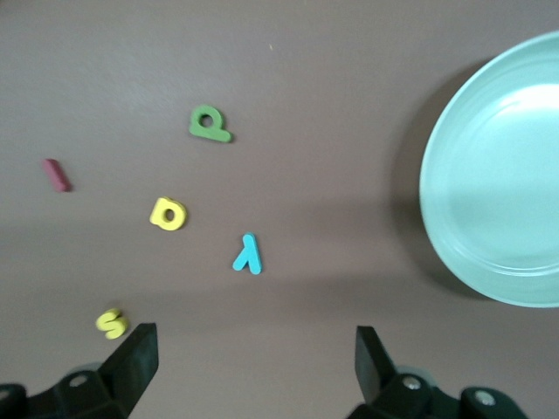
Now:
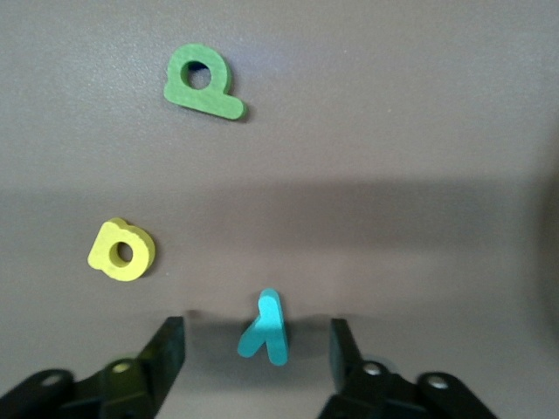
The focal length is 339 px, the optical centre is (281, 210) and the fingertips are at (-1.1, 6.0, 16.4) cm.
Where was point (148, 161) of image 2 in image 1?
[180, 165]
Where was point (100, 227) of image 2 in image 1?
[156, 201]
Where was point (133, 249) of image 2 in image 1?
[174, 212]
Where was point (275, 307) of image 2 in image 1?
[252, 242]
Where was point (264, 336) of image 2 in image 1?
[247, 258]
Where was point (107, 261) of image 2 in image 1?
[160, 219]
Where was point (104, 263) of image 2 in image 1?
[159, 220]
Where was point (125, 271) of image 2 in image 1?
[170, 224]
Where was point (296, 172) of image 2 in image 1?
[259, 167]
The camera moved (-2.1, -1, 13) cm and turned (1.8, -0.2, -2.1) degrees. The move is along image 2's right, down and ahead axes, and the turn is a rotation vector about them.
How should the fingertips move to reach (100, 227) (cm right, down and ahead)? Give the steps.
Same point in image 1: (156, 201)
Lens distortion: small
Without the rotation = (156, 201) rotated by (-1.8, 0.2, 2.1) degrees = (158, 207)
Parallax in x = 158 - 100 = 58 px
Pixels from centre = 158 - 281 = -123 px
Depth = (focal length * move right - pixels from centre * move ahead) / parallax = (339 * (-2.1) - (-123) * 13) / 58 = (-711.9 - (-1599)) / 58 = 887.1 / 58 = 15.3 cm
Right of the camera = (x - centre x) * depth / focal length = (100 - 281) * 15.3 / 339 = -8.2 cm
Down from the camera = (y - centre y) * depth / focal length = (227 - 210) * 15.3 / 339 = 0.8 cm
From the fingertips = (right, down, depth) - fingertips = (-8.2, 0.8, 15.3) - (-1.1, 6.0, 16.4) = (-7.1, -5.2, -1.1) cm
Would the fingertips close on that exact spot? no
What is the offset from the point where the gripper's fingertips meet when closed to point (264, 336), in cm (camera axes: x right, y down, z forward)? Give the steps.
Same point in image 1: (247, 258)
Lens distortion: small
Without the rotation = (247, 258) rotated by (-1.8, 0.2, 2.1) degrees = (246, 268)
Parallax in y = 268 - 336 = -68 px
Pixels from centre = 268 - 210 = 58 px
Depth = (focal length * move down - pixels from centre * move ahead) / parallax = (339 * (-1) - 58 * 13) / (-68) = (-339 - 754) / (-68) = -1093 / (-68) = 16.1 cm
Right of the camera = (x - centre x) * depth / focal length = (264 - 281) * 16.1 / 339 = -0.8 cm
Down from the camera = (y - centre y) * depth / focal length = (336 - 210) * 16.1 / 339 = 6.0 cm
From the fingertips = (right, down, depth) - fingertips = (-0.8, 6.0, 16.1) - (-1.1, 6.0, 16.4) = (0.3, 0.0, -0.3) cm
Would the fingertips close on that exact spot? yes
